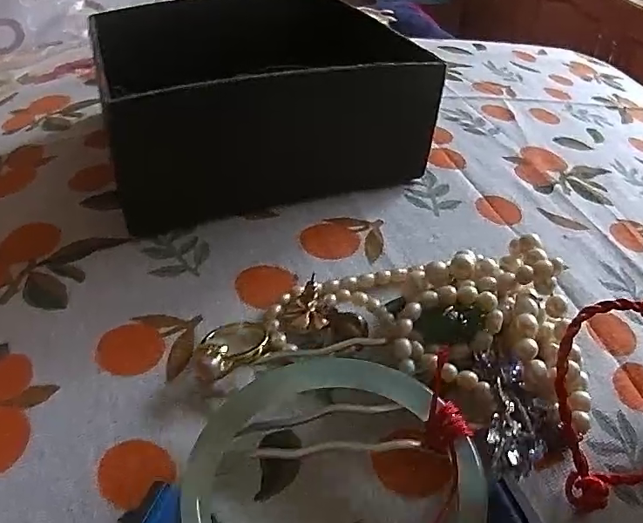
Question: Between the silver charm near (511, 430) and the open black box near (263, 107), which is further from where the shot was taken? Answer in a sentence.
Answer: Comparing the open black box near (263, 107) with the silver charm near (511, 430), the object at greater depth is the open black box.

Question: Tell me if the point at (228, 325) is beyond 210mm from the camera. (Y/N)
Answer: N

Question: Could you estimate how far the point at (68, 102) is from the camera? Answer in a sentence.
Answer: The distance between the lens and the point at (68, 102) is 288mm.

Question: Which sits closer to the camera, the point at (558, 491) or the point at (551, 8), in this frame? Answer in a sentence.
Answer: From the camera's viewpoint, the closer of the point at (558, 491) and the point at (551, 8) is the point at (558, 491).

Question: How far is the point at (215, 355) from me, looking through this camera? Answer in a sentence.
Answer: In this image, the depth of the point at (215, 355) is roughly 150mm.

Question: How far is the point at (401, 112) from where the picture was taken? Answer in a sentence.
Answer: In camera coordinates, the point at (401, 112) has a depth of 203mm.

